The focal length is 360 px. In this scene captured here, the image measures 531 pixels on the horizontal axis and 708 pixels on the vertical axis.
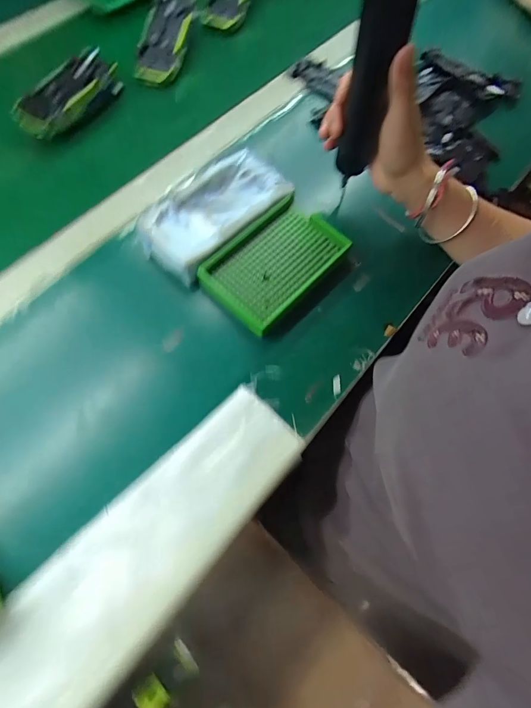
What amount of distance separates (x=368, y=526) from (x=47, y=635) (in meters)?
0.26

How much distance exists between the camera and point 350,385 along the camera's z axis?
0.35 m

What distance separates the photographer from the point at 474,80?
0.49 metres

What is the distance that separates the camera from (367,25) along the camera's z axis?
27.0 cm

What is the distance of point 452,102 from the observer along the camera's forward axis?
47.4 cm

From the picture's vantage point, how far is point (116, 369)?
0.52 metres

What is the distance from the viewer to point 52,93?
0.45 metres

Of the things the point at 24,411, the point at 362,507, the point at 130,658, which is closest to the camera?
the point at 130,658

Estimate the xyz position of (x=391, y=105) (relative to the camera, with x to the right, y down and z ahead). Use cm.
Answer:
(10.4, -20.4, 29.9)

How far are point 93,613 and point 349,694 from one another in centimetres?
39.5

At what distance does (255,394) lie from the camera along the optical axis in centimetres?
34.3

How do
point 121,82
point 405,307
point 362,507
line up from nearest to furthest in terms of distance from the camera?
point 362,507 < point 405,307 < point 121,82

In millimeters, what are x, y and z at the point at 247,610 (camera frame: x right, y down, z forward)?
(-23, 336, 476)

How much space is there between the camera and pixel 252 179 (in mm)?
406

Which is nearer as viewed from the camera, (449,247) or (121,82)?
(449,247)

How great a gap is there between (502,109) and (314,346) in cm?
43.5

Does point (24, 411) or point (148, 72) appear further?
point (148, 72)

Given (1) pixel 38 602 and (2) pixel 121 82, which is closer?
(1) pixel 38 602

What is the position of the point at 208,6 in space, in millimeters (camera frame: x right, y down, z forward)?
(-81, -497, 521)

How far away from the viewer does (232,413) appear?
1.097 feet

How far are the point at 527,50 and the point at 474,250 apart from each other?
24.42 inches

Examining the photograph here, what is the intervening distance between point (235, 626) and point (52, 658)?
10.48 inches

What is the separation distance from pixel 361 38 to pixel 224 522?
40.0 cm
